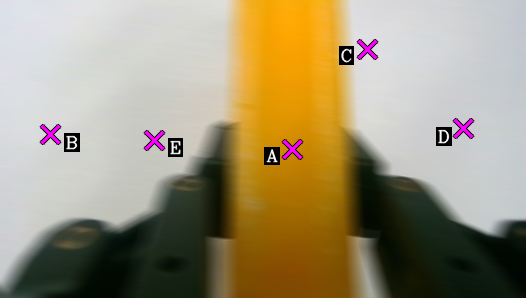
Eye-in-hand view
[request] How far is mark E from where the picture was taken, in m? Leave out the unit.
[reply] 0.139
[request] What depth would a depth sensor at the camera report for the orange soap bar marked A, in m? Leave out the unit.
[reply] 0.072
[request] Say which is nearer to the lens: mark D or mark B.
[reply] mark B
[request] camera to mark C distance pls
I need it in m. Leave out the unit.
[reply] 0.160
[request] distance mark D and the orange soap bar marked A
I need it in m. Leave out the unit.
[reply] 0.138
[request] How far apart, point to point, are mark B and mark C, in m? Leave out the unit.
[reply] 0.180
